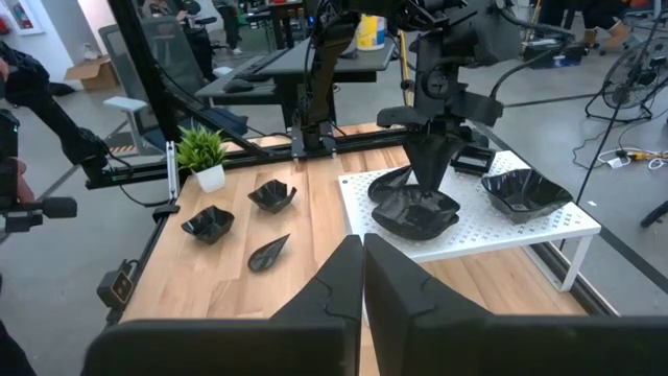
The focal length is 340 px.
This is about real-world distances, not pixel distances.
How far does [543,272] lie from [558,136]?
2.499 m

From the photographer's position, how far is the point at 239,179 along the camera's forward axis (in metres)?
0.886

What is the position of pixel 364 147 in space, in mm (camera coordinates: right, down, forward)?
(95, -117, 952)

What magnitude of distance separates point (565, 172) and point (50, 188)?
12.228 feet

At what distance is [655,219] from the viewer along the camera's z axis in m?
1.697

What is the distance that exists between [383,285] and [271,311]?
50.1cm

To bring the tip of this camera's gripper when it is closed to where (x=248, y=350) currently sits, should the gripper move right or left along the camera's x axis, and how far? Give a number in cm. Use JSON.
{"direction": "left", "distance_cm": 1.9}

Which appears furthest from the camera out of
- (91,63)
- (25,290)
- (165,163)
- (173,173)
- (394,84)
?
(91,63)

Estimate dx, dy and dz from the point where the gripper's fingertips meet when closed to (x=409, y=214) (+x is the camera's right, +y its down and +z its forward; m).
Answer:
(0.094, 0.015, 0.341)

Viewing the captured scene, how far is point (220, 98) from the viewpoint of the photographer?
51.30 inches

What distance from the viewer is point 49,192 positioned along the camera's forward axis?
2581 mm

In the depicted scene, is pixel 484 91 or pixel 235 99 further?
pixel 484 91

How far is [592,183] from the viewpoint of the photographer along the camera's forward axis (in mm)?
2043

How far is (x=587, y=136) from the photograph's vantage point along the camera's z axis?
250.8 cm

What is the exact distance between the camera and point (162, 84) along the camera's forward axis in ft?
2.588

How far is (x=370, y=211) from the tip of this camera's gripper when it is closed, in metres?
0.398

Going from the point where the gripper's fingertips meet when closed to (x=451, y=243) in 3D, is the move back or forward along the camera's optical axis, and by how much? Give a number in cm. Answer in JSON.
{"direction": "forward", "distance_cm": 32.9}

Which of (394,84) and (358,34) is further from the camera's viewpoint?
(394,84)

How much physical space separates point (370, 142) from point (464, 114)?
0.545m

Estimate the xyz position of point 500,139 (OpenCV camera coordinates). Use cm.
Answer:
(129.9, -38.4, 258.5)

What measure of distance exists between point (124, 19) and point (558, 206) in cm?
86.1

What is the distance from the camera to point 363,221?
0.488 m

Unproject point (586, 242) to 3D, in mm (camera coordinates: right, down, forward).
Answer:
(346, 72, 455)

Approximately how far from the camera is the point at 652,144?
2332 mm

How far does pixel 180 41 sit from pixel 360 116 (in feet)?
5.735

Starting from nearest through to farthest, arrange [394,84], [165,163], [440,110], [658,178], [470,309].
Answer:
1. [470,309]
2. [440,110]
3. [165,163]
4. [658,178]
5. [394,84]

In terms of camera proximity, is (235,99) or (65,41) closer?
(235,99)
